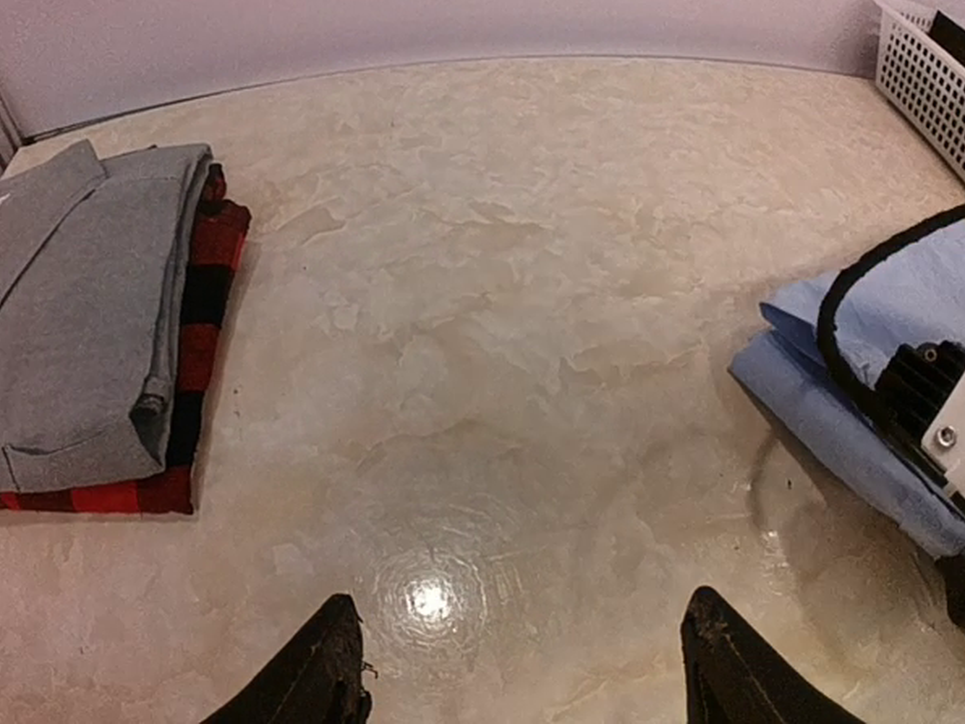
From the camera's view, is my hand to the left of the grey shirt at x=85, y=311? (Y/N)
N
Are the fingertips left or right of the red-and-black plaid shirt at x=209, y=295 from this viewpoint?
right
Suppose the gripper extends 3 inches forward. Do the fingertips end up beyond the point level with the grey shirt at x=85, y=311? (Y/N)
N
